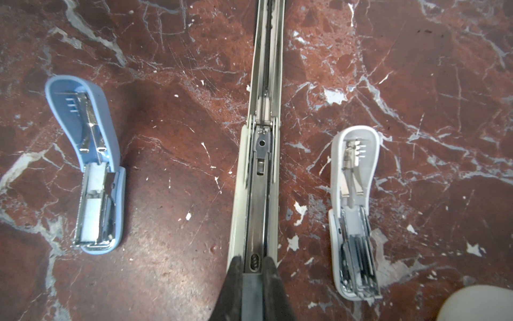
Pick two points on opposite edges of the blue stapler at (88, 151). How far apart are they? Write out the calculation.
True size: about 10.9 cm
Edge pixels: (75, 77), (107, 252)
Apparent size = sqrt((107 - 75)^2 + (252 - 77)^2) = 178 px
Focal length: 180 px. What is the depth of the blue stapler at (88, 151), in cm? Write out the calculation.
Distance from the camera = focal length * true size / apparent size = 180 * 10.9 / 178 = 11.0 cm
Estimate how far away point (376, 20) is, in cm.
18.3
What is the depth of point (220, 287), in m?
0.131
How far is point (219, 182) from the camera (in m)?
0.146
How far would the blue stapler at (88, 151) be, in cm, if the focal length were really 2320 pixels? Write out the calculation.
Distance from the camera = focal length * true size / apparent size = 2320 * 10.9 / 178 = 142.1 cm
